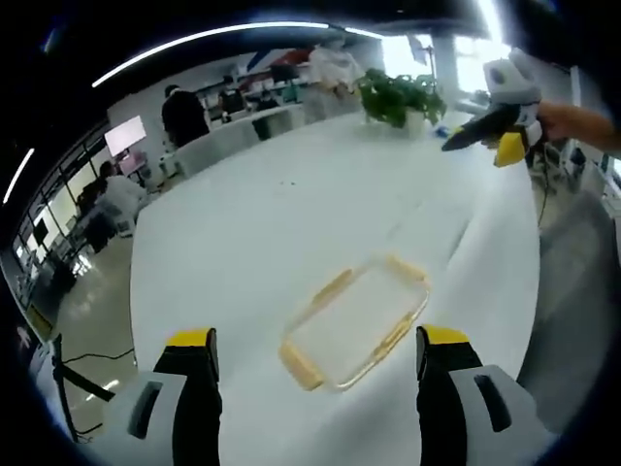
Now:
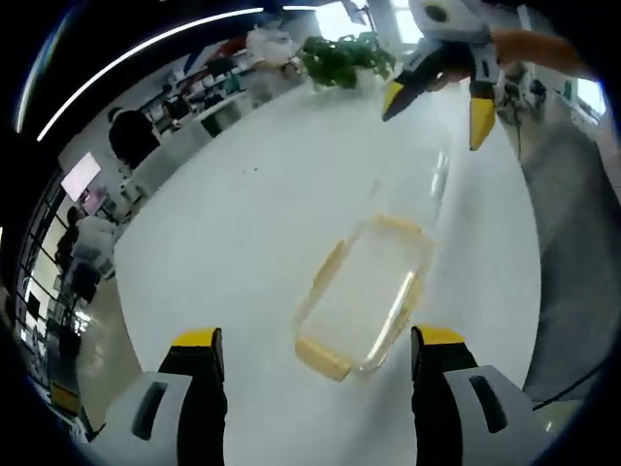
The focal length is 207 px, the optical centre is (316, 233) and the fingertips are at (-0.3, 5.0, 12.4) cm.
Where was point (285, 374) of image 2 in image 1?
[265, 371]
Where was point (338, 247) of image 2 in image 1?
[345, 273]
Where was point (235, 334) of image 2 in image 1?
[230, 326]
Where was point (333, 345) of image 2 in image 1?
[315, 358]
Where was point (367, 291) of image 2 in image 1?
[359, 319]
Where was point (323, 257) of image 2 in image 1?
[330, 279]
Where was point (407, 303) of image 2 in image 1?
[390, 338]
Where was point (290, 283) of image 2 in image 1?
[294, 294]
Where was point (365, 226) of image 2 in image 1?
[375, 263]
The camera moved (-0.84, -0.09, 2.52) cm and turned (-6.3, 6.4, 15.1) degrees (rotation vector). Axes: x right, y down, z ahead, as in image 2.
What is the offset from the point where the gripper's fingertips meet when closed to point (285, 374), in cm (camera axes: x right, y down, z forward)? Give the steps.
In image 1: (265, 371)
Lens distortion: too large to triangulate
Depth: about 18.2 cm
Right of the camera: about -3.3 cm
Down from the camera: about 15.1 cm
Offset = (right, down, depth) - fingertips = (-3.3, 15.1, 18.2) - (-0.3, 5.0, 12.4) = (-3.0, 10.1, 5.8) cm
Would closing now pinch that exact spot? no
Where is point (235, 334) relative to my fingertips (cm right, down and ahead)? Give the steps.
In image 1: (230, 326)
Lens distortion: too large to triangulate
Depth: about 22.5 cm
Right of the camera: about -10.3 cm
Down from the camera: about 12.9 cm
Offset = (right, down, depth) - fingertips = (-10.3, 12.9, 22.5) - (-0.3, 5.0, 12.4) = (-10.0, 7.9, 10.1) cm
Would closing now pinch that exact spot? no
